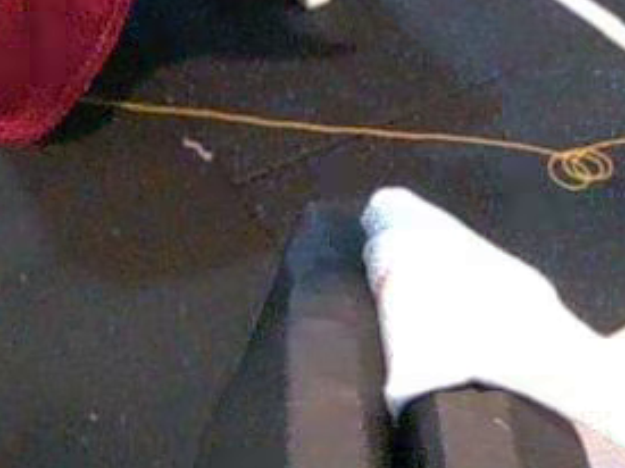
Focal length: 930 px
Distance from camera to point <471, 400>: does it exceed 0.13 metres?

No

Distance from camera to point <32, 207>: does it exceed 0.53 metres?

Yes

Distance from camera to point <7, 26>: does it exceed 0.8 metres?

Yes

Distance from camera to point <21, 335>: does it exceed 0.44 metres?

Yes

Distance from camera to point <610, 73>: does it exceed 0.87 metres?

Yes

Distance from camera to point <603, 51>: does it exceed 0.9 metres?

Yes

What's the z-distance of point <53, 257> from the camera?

About 1.17 metres

